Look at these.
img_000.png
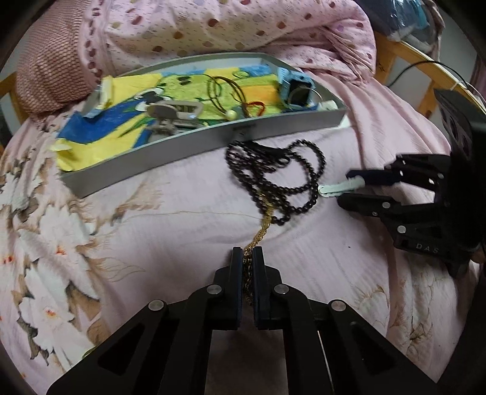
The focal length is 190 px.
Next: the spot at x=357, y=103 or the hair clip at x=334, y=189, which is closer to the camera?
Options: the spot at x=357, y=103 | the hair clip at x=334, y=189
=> the hair clip at x=334, y=189
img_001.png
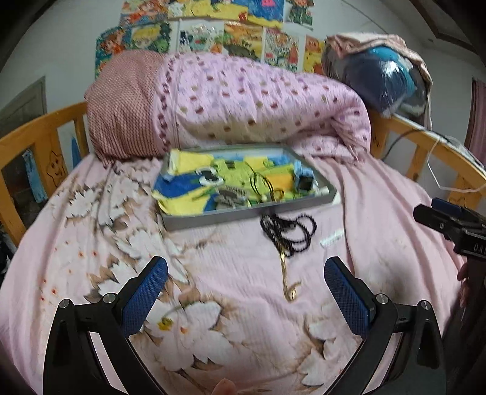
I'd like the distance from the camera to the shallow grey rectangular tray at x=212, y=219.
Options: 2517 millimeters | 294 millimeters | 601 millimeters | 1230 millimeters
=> 294 millimeters
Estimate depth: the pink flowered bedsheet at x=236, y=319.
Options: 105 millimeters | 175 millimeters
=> 175 millimeters
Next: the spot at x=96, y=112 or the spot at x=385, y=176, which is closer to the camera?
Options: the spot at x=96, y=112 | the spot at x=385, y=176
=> the spot at x=96, y=112
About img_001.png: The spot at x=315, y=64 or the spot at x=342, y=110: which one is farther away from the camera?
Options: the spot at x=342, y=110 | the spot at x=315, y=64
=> the spot at x=315, y=64
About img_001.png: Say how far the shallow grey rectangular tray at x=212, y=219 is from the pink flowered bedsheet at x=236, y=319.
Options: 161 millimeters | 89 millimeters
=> 161 millimeters
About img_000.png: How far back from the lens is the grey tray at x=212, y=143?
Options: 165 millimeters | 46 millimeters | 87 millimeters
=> 165 millimeters
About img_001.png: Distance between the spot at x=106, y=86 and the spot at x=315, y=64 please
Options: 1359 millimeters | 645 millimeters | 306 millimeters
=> 1359 millimeters
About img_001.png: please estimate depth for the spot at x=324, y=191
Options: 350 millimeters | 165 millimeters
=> 350 millimeters
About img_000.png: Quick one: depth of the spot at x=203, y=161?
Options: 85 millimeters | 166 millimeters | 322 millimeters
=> 166 millimeters
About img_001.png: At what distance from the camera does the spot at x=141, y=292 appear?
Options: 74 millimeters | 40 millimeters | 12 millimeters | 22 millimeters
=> 74 millimeters
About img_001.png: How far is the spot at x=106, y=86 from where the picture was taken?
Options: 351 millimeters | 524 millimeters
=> 351 millimeters
